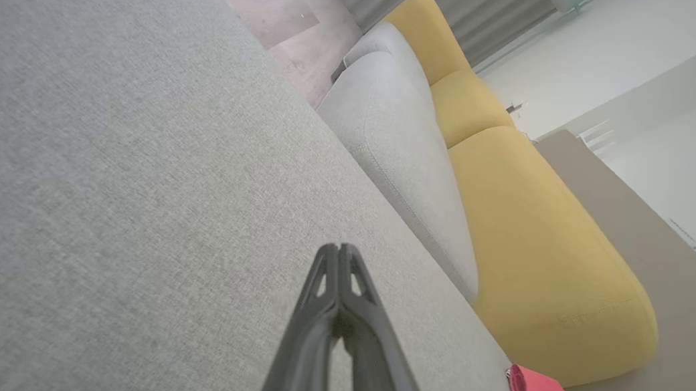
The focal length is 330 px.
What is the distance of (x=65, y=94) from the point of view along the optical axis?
0.500ft

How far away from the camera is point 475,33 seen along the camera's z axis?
3.46 meters

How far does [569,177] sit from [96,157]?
1.79 metres

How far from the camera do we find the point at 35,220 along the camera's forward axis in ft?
0.39

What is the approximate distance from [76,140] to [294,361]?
0.15 metres

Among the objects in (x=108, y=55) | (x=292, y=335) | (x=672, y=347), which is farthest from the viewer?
(x=672, y=347)

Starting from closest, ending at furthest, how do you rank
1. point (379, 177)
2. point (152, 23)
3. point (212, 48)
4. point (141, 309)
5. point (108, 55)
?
point (141, 309) → point (108, 55) → point (152, 23) → point (212, 48) → point (379, 177)

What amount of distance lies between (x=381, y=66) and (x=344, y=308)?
133.0 cm

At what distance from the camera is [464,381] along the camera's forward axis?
13.71 inches

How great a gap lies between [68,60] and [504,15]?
156.60 inches

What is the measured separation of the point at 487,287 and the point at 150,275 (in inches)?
36.82

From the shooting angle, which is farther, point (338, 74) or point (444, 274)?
point (338, 74)

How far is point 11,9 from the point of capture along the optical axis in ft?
0.50

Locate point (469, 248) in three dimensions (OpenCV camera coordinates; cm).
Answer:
(34.4, 15.1, 93.0)

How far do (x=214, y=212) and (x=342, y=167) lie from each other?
20.9cm

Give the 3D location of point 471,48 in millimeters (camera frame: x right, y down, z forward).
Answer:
(1273, -1518, 3539)

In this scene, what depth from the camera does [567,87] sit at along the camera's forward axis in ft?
6.98

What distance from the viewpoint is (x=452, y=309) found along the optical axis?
0.43 meters

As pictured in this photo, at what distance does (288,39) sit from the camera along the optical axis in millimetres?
1599

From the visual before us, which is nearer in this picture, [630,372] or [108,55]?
[108,55]

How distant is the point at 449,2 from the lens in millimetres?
3351

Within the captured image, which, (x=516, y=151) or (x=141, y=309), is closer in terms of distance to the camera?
(x=141, y=309)

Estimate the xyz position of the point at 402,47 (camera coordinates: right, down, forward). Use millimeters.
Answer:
(350, -954, 2212)
